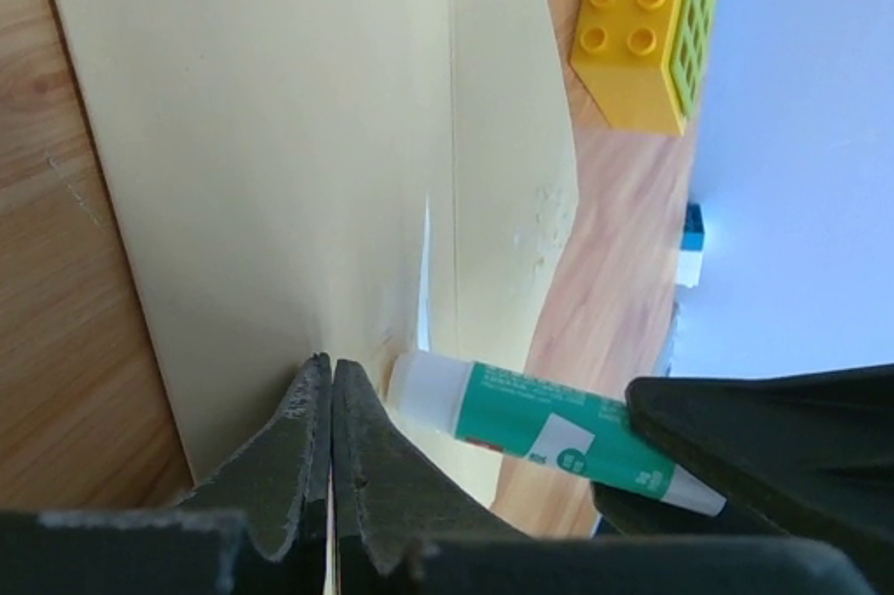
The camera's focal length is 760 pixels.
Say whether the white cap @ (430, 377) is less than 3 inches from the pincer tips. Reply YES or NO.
YES.
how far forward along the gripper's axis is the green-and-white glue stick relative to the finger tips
0.2 inches.
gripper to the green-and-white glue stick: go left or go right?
Right.
